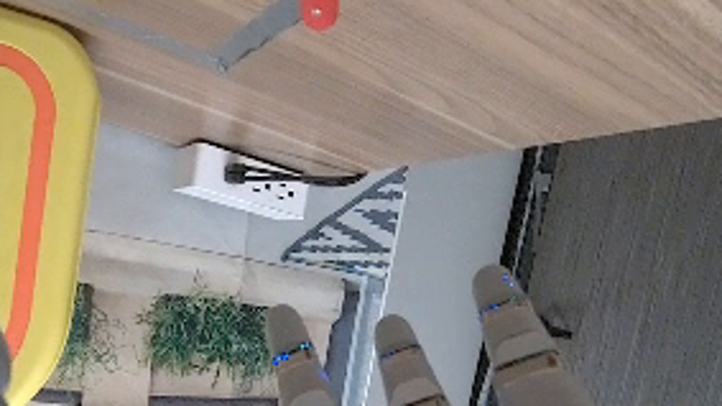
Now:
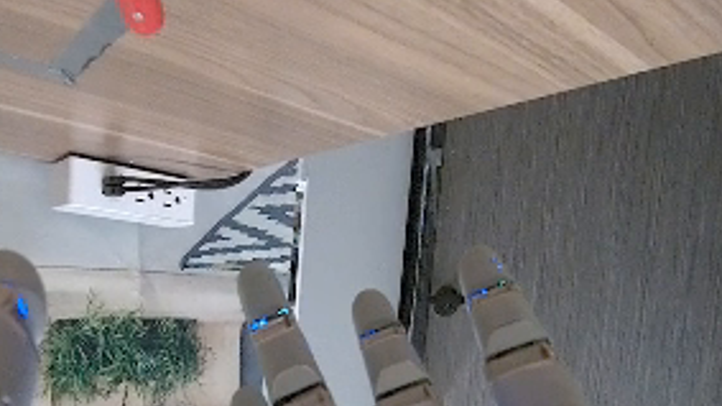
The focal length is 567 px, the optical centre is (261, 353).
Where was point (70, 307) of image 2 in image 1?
[177, 284]
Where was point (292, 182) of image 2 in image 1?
[398, 190]
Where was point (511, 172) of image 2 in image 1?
[624, 205]
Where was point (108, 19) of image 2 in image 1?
[279, 14]
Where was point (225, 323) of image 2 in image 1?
[318, 319]
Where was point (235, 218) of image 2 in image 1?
[340, 219]
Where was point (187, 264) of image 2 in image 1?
[288, 257]
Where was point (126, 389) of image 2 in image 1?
[218, 368]
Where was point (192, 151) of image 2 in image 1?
[313, 147]
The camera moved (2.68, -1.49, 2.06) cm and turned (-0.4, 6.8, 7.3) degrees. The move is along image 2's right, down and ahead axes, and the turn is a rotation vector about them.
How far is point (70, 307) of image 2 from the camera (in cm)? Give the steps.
Match in image 1: (177, 284)
Lens distortion: small
With the camera's turn undone = (177, 284) rotated by (0.4, -6.8, -7.3) degrees = (98, 294)
Disparity in x = 98 - 70 = 28 px
Pixels from centre = 98 - 261 = -163 px
Depth = (focal length · move right - pixels from centre · move ahead) / disparity = (567 · 2.68 - (-163) · 2.06) / 28 = (1519.56 - (-335.78)) / 28 = 1855.34 / 28 = 66.3 cm
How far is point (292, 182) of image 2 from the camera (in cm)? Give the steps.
Match in image 1: (398, 190)
Lens distortion: small, but non-square pixels can throw off triangulation
Depth by eye ≈ 85.0 cm
